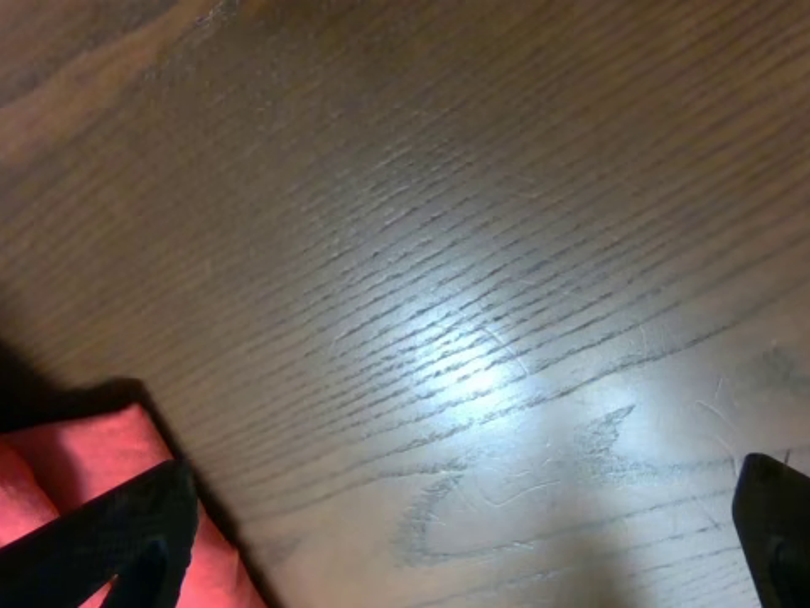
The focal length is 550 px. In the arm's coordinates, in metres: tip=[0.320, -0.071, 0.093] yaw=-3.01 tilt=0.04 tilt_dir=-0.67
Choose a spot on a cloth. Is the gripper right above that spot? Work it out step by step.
Cloth: pixel (21, 475)
Where the gripper would land: (471, 284)
Error right in the image ≈ -0.164 m
Error up in the image ≈ -0.068 m
Image right, in the arm's axes = (cos(yaw), sin(yaw)) = (cos(-3.01), sin(-3.01)) = (-0.991, -0.131)
Image up, in the arm's axes = (-sin(yaw), cos(yaw)) = (0.131, -0.991)
Move = error right · image right + error up · image up = -0.164 · (-0.991, -0.131) + (-0.068) · (0.131, -0.991) = (0.154, 0.089) m
Target = tip + move = (0.320, -0.071) + (0.154, 0.089) = (0.474, 0.018) m
Length of the move = √(0.154² + 0.089²) = 0.178 m
Lined up (within 0.02 m)? 0.178 ≥ 0.02, so no
